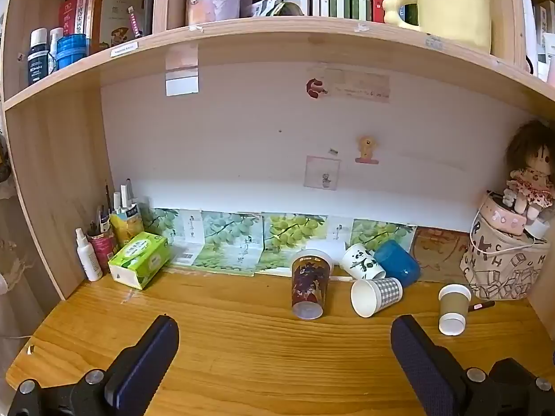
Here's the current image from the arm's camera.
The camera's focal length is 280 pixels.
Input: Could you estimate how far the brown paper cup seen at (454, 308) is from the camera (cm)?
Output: around 42.5 cm
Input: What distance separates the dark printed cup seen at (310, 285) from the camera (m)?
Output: around 0.480 m
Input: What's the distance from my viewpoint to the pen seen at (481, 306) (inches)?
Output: around 18.9 in
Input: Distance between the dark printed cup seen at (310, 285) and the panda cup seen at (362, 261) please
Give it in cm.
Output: around 13.7 cm
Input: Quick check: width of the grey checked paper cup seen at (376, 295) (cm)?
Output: around 5.9 cm
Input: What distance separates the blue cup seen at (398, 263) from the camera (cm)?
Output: around 55.4 cm
